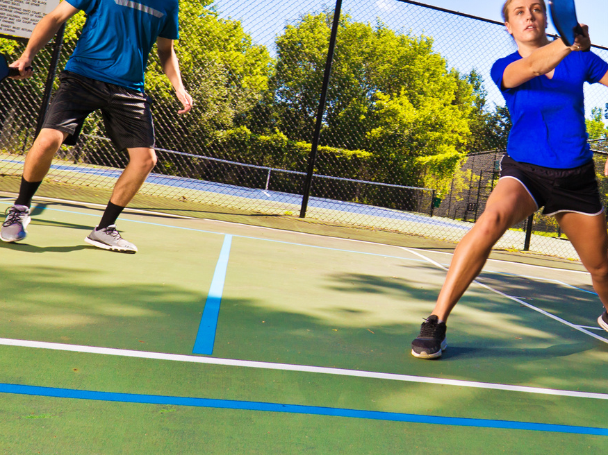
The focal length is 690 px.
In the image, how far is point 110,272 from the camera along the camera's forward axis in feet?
16.3

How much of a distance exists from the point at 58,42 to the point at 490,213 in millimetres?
8374

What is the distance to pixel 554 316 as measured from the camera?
5.46 metres

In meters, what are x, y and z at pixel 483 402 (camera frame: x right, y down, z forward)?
(0.79, 0.76, 2.99)

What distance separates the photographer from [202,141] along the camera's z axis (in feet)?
57.1

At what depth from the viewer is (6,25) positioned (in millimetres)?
10345

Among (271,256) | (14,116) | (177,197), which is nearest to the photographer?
(271,256)

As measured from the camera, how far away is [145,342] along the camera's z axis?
343 centimetres

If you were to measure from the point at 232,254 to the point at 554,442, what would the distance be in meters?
4.53

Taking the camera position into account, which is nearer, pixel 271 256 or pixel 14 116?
pixel 271 256

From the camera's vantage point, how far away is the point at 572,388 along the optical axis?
3307 mm

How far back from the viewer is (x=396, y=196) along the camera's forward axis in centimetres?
2076

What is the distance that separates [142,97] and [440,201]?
22.6 metres

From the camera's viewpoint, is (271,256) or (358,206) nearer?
(271,256)

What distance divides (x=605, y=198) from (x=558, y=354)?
19651 mm

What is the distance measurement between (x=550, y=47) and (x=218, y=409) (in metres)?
2.46

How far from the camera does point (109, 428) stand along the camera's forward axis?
2.39m

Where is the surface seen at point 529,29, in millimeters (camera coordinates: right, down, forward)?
(1276, -1124, 3668)

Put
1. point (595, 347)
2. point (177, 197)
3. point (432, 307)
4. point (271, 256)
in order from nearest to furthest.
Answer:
point (595, 347)
point (432, 307)
point (271, 256)
point (177, 197)

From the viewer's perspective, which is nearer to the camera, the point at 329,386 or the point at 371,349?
the point at 329,386

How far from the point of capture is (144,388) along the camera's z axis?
2.80 m

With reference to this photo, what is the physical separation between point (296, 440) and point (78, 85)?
3831 mm

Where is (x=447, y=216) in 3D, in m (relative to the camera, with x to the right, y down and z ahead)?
(5.68, -0.46, 26.30)
